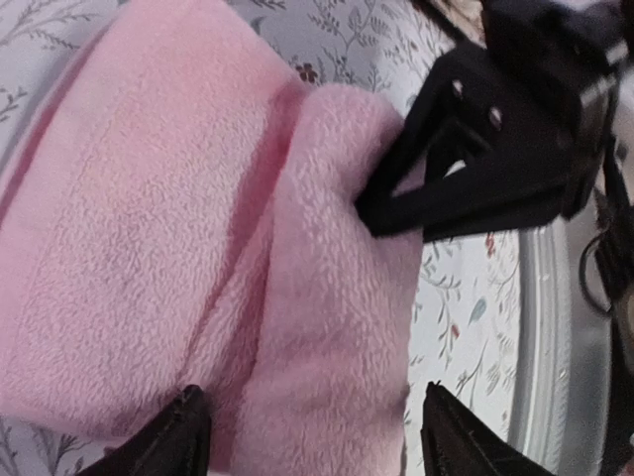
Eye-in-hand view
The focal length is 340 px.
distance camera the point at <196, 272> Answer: 100 mm
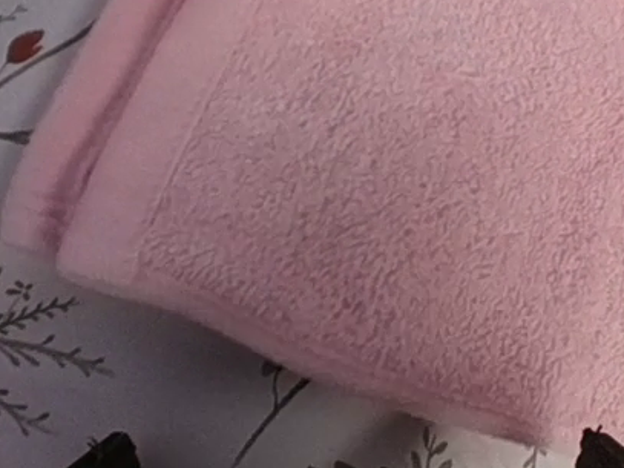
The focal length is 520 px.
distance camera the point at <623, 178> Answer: 132 mm
